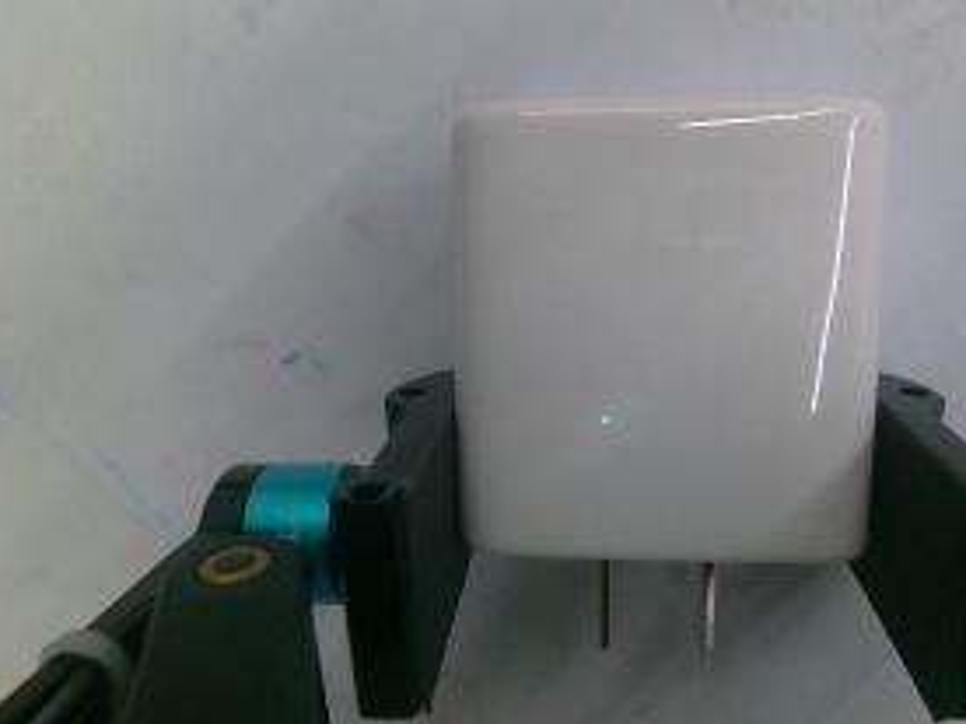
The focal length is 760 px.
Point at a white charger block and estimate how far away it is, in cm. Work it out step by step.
Location: (673, 218)
Opposite edges: (670, 103), (670, 557)
Size in pixels = 557 - 103 = 454 px
Real size: about 4.5 cm
Depth = focal length * real size / size in pixels = 760 * 4.5 / 454 = 7.5 cm
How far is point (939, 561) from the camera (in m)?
0.071
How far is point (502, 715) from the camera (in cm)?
11.5
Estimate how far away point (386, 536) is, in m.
0.067
